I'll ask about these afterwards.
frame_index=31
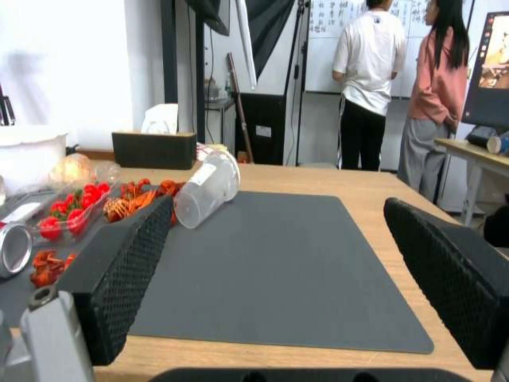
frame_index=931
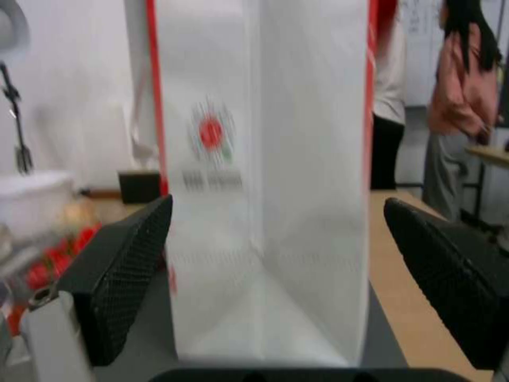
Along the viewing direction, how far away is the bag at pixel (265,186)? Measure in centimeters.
About 23.4 centimetres
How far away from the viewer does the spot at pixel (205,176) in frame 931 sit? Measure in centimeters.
About 23.6 centimetres
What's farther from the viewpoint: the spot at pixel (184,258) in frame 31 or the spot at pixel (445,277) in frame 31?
The spot at pixel (184,258) in frame 31
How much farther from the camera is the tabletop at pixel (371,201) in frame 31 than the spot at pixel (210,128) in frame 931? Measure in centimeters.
37.5 centimetres
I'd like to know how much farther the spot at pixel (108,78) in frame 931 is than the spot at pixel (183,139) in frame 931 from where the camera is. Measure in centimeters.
About 59.0 centimetres
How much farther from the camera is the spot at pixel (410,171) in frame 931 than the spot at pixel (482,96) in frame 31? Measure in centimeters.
144.3 centimetres
